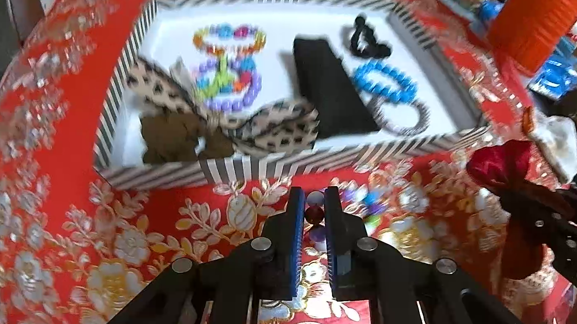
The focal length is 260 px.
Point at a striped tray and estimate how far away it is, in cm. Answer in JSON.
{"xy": [157, 173], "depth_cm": 13.4}
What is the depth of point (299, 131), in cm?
17.0
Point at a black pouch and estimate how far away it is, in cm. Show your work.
Pixel: (332, 90)
Edges: (302, 97), (350, 78)
Size in the image = sqrt((350 - 302)^2 + (97 - 78)^2) = 52 px
Real size ≈ 4.3 cm
Distance = focal length * real size / size in the image = 260 * 4.3 / 52 = 21.5 cm
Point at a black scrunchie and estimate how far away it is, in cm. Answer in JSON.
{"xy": [365, 36], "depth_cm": 30.0}
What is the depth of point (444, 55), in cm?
26.1
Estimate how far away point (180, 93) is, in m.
0.155
